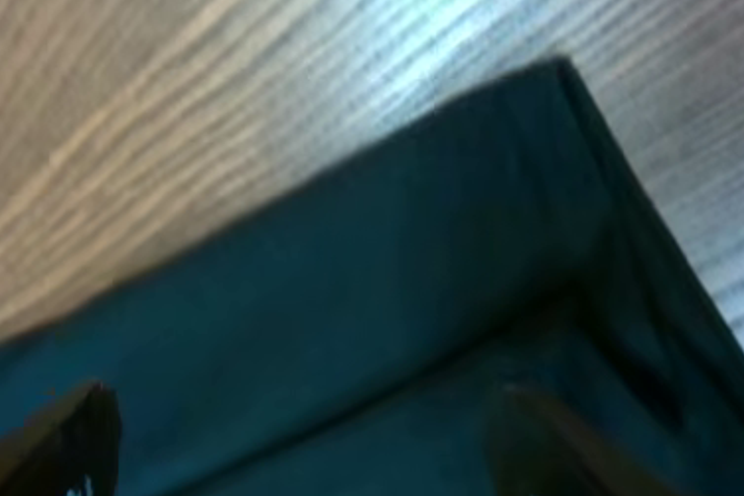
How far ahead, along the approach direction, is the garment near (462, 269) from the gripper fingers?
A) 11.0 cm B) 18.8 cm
A) 11.0 cm
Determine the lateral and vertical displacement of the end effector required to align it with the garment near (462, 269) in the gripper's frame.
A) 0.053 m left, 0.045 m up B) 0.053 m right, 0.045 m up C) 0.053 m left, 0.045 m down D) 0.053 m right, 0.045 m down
D) 0.053 m right, 0.045 m down
